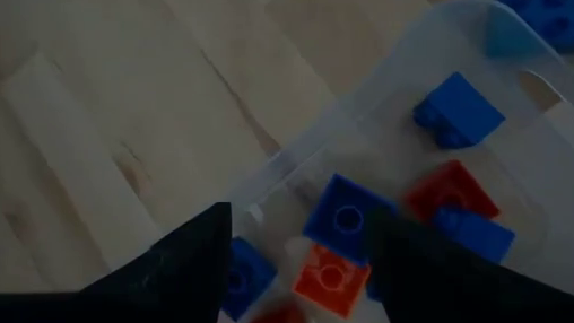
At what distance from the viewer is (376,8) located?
0.218 metres

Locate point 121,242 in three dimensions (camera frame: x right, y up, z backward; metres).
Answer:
(-0.109, -0.053, -0.236)

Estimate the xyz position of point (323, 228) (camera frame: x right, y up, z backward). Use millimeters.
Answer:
(17, -31, -172)

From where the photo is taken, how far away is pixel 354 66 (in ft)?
0.718

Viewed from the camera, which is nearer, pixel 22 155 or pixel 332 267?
pixel 332 267

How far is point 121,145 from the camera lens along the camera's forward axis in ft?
0.777

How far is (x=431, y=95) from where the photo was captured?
17.9cm

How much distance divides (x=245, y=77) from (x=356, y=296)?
0.462 feet

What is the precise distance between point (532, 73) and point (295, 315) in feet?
0.618

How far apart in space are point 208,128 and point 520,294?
195mm

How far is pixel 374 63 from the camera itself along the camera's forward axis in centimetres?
21.7

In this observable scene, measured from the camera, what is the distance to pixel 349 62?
0.219m

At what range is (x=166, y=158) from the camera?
233 millimetres

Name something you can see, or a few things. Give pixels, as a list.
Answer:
- small clear tub (490,142)

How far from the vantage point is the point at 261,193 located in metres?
0.224

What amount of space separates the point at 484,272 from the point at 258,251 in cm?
16.8

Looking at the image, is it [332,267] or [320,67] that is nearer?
[332,267]
